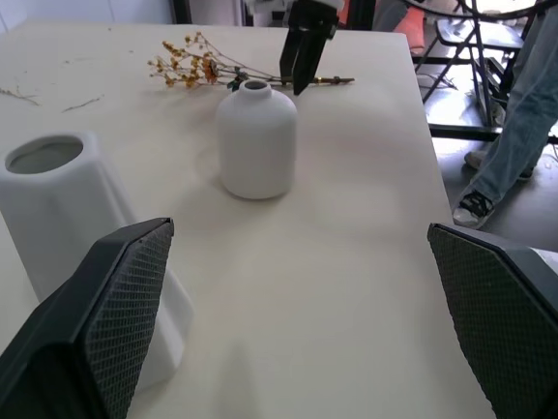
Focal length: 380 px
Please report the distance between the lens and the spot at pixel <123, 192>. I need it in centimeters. 16.6 cm.
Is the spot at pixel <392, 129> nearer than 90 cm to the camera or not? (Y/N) Y
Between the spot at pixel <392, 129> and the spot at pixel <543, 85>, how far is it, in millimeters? Best guess: 975 mm.
